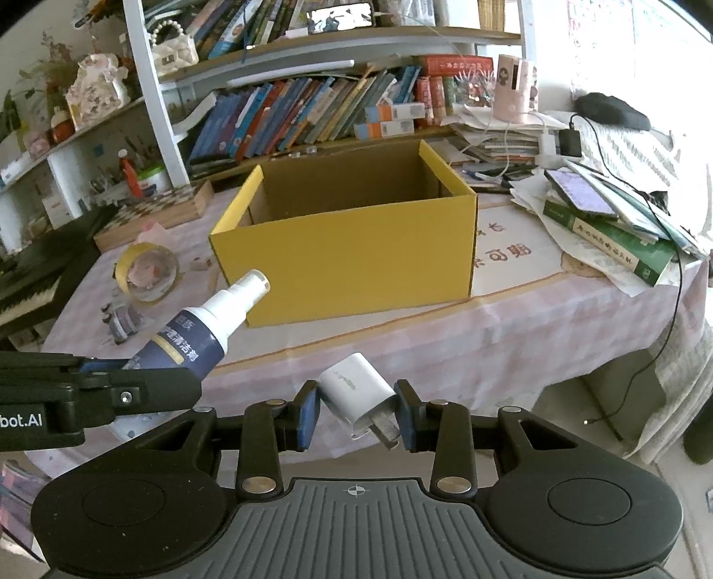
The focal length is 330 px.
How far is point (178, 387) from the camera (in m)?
0.127
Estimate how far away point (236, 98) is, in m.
0.664
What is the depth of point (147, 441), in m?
0.065
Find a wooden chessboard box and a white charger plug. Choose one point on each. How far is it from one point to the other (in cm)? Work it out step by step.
Wooden chessboard box: at (182, 205), depth ≈ 59.2 cm
White charger plug: at (355, 393), depth ≈ 13.2 cm
Difference across the image ≈ 43.5 cm
Depth difference = 59.2 − 13.2 = 46.0 cm
Distance = √(difference across the image² + depth difference²) = √(43.5² + 46.0²) = 63.3 cm
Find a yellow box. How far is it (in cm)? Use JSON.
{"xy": [372, 228], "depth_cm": 27.7}
